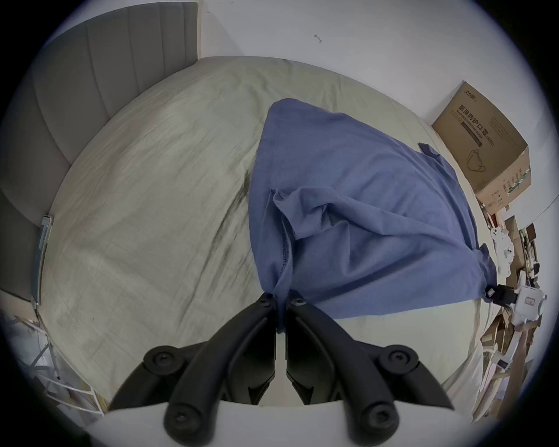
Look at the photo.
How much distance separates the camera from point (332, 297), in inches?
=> I'd estimate 5.7in.
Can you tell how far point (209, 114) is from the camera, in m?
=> 0.230m from the camera.
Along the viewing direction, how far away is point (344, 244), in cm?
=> The depth is 16.4cm.
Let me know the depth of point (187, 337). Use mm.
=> Somewhere near 107mm.
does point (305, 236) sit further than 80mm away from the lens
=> Yep
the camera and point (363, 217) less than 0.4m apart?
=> Yep
